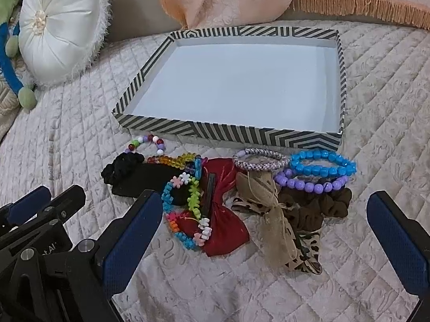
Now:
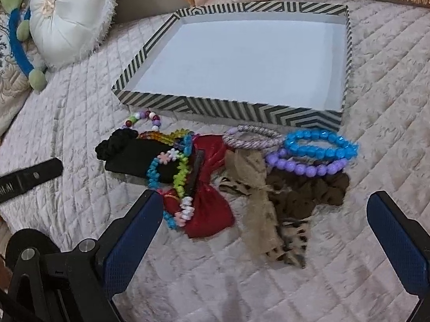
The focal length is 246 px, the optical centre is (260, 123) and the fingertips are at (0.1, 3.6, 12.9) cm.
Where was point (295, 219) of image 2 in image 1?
[307, 232]
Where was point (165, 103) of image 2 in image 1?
[169, 127]
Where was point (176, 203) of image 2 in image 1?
[194, 224]
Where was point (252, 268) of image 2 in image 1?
[271, 279]
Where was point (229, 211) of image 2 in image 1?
[243, 228]
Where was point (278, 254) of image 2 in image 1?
[296, 264]
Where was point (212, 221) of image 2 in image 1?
[229, 239]
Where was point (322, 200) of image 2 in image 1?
[329, 214]
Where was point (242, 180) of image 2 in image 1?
[255, 199]
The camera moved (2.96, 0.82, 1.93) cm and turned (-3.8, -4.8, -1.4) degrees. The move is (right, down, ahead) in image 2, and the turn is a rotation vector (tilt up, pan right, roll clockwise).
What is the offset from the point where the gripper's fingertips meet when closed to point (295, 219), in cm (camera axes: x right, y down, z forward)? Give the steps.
In image 1: (307, 232)
Lens distortion: significant, but it mostly cancels in the depth
With the camera's turn undone = (307, 232) rotated by (3.8, 4.8, 1.4) degrees = (325, 216)
Parallax in x = 325 - 295 = 30 px
Pixels from centre = 325 - 260 = 65 px
Depth = (focal length × move right - pixels from centre × move ahead) / parallax = (246 × 2.96 - 65 × 1.93) / 30 = (728.16 - 125.45) / 30 = 602.71 / 30 = 20.1 cm
Right of the camera ≈ 3.0 cm
Down from the camera ≈ 8.4 cm
From the fingertips = (right, down, depth) - fingertips = (3.0, 8.4, 20.1) - (0.1, 3.6, 12.9) = (2.9, 4.8, 7.2) cm
Between the fingers? no
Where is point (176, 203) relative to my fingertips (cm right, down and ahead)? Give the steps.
In image 1: (194, 224)
Lens distortion: significant, but it mostly cancels in the depth
With the camera's turn undone = (194, 224) rotated by (3.8, 4.8, 1.4) degrees = (215, 202)
Parallax in x = 215 - 176 = 39 px
Pixels from centre = 215 - 260 = -45 px
Depth = (focal length × move right - pixels from centre × move ahead) / parallax = (246 × 2.96 - (-45) × 1.93) / 39 = (728.16 - (-86.85)) / 39 = 815.01 / 39 = 20.9 cm
Right of the camera ≈ -7.8 cm
Down from the camera ≈ 7.4 cm
From the fingertips = (right, down, depth) - fingertips = (-7.8, 7.4, 20.9) - (0.1, 3.6, 12.9) = (-7.9, 3.8, 8.0) cm
Between the fingers? no
